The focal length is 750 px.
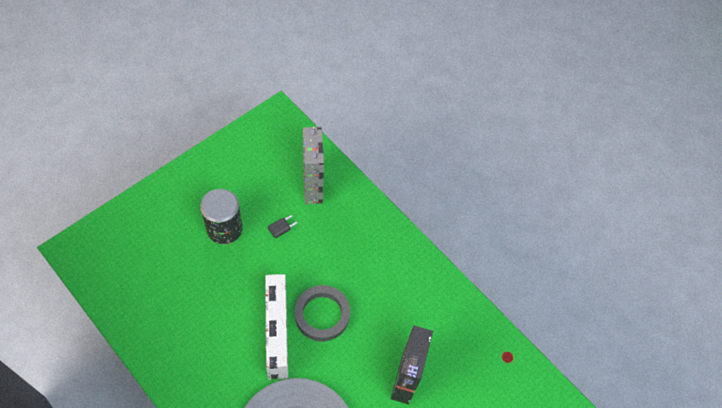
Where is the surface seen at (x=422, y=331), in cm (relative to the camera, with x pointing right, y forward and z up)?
(10.6, 128.9, -21.8)

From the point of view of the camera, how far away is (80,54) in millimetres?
2609

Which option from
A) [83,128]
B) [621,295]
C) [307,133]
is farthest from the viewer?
[83,128]

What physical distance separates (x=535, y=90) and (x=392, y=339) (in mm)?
1475

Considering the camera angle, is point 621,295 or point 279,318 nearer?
point 279,318

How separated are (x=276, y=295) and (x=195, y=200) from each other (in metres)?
0.32

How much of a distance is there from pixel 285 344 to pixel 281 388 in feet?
0.29

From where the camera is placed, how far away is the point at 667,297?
2.31 meters

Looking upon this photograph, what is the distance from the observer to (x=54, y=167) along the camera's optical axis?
2.39 m

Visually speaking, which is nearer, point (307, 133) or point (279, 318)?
point (279, 318)

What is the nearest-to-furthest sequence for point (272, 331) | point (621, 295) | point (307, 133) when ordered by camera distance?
point (272, 331)
point (307, 133)
point (621, 295)

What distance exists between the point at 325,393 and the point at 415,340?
0.736ft

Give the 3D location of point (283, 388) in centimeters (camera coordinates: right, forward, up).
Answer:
(-14.4, 138.9, -34.2)

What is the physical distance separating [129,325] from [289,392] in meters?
0.34

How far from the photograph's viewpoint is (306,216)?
158.2cm

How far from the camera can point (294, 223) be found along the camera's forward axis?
1.56m

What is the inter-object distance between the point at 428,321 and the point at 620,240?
1146 millimetres

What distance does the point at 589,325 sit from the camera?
2.25 metres

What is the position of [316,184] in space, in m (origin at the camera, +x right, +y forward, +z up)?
(-0.091, 1.525, 0.039)

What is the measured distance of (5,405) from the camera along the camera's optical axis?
141.7cm

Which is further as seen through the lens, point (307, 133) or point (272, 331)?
point (307, 133)

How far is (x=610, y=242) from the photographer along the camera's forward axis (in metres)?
2.39

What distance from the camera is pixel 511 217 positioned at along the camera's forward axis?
2409mm
